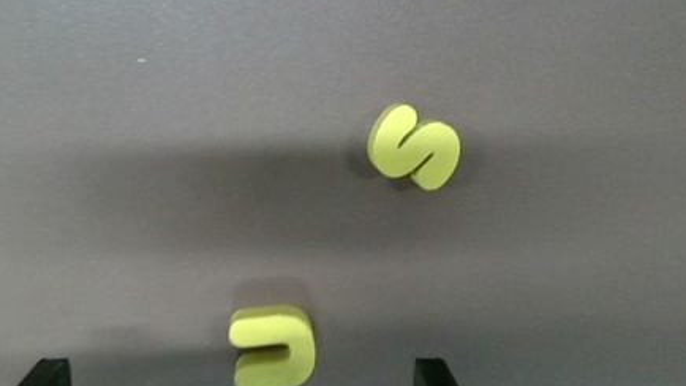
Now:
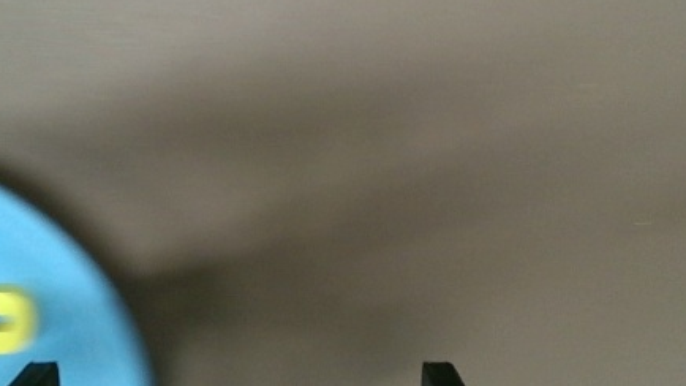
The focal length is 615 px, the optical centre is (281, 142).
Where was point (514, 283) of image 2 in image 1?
out of view
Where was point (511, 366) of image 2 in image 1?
out of view
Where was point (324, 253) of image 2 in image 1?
out of view
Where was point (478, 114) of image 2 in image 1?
out of view
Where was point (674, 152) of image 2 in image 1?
out of view
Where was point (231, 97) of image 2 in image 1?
out of view
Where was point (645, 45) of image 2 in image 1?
out of view
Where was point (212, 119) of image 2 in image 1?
out of view
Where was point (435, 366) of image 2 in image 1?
on the gripper
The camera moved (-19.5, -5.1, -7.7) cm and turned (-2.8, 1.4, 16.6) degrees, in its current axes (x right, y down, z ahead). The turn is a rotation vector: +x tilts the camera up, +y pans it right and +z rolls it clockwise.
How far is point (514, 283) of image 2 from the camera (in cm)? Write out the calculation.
Same point in image 1: out of view, so can't triangulate
Estimated depth ≈ 24.1 cm
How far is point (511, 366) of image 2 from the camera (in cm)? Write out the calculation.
Same point in image 1: out of view, so can't triangulate
Estimated depth ≈ 24.8 cm
